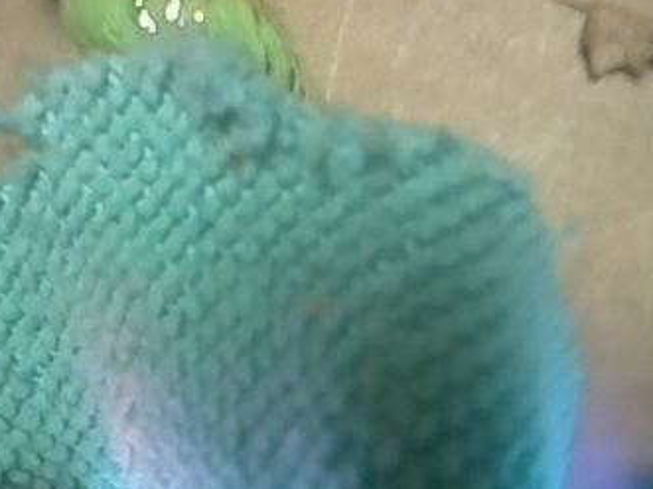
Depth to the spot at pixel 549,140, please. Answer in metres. 0.065 metres
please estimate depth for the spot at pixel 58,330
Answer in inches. 2.5 inches
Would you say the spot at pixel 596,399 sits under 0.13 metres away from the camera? yes
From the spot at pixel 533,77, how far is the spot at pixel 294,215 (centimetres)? 2.8 centimetres
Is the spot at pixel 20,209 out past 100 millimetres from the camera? no
